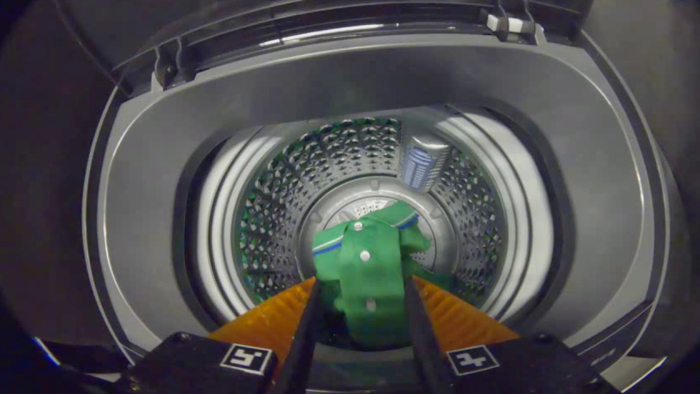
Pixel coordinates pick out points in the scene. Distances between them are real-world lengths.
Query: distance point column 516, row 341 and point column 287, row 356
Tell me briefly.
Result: I get 8.0 cm.
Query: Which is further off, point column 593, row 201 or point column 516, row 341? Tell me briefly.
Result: That would be point column 593, row 201.
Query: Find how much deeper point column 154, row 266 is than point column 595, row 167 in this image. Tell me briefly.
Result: 3.7 cm, approximately.
